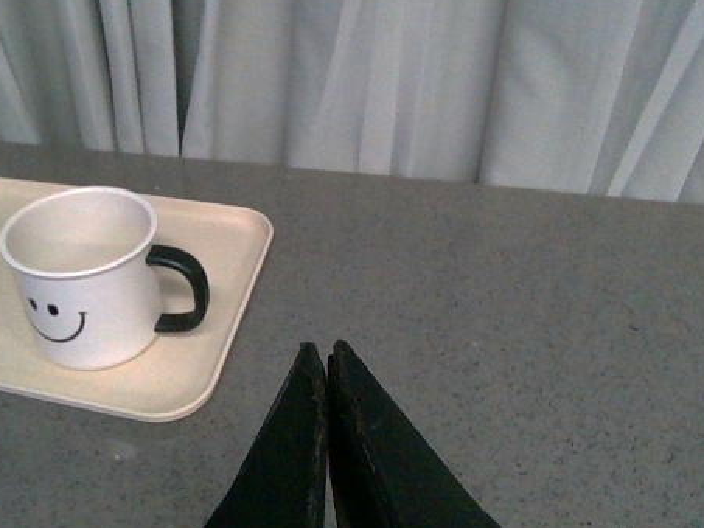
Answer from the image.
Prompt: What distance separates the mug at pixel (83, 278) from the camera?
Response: about 34.0 centimetres

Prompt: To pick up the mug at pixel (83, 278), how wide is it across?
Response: about 8.5 centimetres

